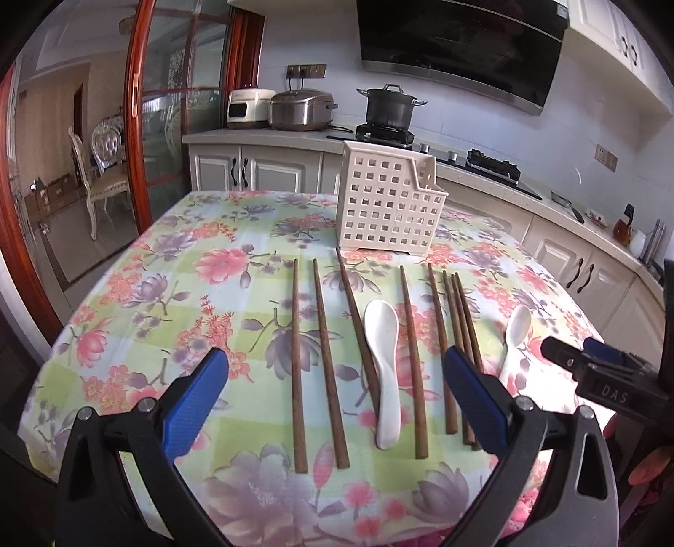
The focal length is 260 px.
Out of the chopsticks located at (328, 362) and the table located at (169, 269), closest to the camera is the chopsticks.
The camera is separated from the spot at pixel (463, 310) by 292 millimetres.
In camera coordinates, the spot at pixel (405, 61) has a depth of 867 millimetres.
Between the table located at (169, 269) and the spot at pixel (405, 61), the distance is 1272 millimetres.
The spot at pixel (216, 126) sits 1356 millimetres from the camera.
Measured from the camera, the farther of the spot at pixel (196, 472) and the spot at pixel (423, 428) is the spot at pixel (423, 428).
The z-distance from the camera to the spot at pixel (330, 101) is 1065 millimetres.
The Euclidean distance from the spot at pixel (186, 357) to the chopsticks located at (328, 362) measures 129 millimetres.
